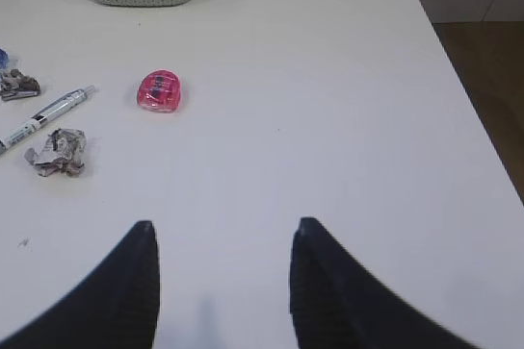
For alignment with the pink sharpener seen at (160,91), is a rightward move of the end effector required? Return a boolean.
false

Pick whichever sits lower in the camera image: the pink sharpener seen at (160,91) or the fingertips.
the fingertips

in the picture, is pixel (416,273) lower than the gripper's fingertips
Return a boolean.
true

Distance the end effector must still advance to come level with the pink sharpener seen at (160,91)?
approx. 30.9 centimetres

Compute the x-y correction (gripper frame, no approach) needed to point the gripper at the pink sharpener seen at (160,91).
5.1 centimetres left, then 6.9 centimetres down

